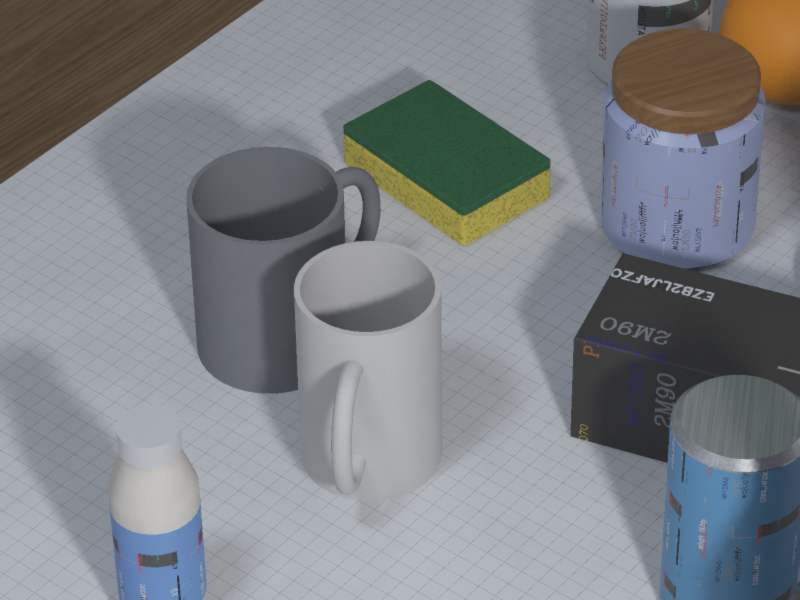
the sponge located at (447, 162) → the spot at pixel (640, 330) length (m): 0.2
the sponge located at (447, 162) vs the bottle located at (155, 510) farther: sponge
the spot at pixel (630, 377) camera distance (m): 1.5
